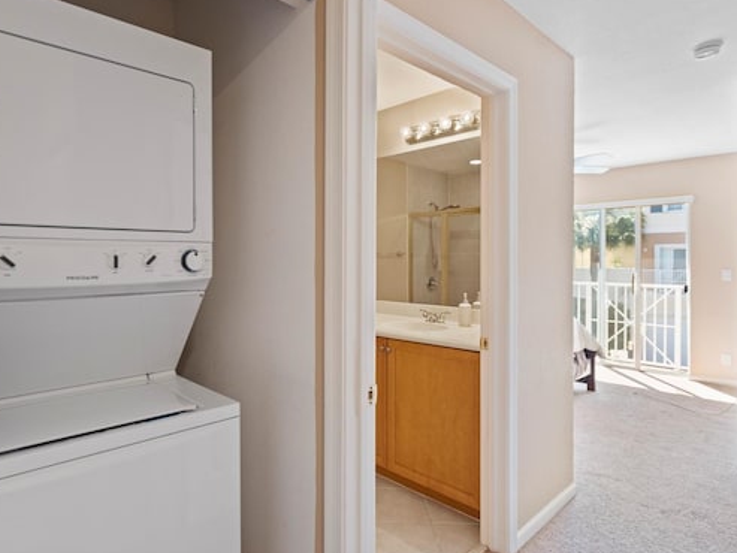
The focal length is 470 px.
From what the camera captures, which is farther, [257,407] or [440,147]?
[440,147]

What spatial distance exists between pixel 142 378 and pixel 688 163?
19.8 ft

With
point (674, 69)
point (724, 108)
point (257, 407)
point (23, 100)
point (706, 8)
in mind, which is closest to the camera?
point (23, 100)

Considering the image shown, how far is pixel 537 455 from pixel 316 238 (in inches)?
65.1

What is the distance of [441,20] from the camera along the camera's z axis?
1721 millimetres

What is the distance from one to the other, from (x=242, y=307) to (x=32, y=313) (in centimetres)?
62

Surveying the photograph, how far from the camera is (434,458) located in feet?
8.11

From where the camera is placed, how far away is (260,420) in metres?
1.48

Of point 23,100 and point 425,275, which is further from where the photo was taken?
point 425,275

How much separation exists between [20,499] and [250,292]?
0.79 metres

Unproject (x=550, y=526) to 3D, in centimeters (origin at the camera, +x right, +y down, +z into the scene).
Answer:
(85, 118, 233)

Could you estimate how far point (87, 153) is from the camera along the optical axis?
1041 mm

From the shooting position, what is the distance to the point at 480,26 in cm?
190

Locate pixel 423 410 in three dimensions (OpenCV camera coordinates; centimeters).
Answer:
(28, 69, 249)

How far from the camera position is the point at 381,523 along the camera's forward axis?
2.31 metres

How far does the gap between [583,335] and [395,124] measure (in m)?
2.62

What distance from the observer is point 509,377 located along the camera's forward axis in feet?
6.67

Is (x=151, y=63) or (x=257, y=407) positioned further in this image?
(x=257, y=407)

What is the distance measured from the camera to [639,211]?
5.81m

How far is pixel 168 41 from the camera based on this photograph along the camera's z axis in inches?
46.1

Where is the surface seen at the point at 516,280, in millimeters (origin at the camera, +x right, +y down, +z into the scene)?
(627, 13, 2067)

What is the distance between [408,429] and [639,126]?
3.29 metres

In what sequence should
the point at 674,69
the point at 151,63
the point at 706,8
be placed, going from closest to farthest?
1. the point at 151,63
2. the point at 706,8
3. the point at 674,69
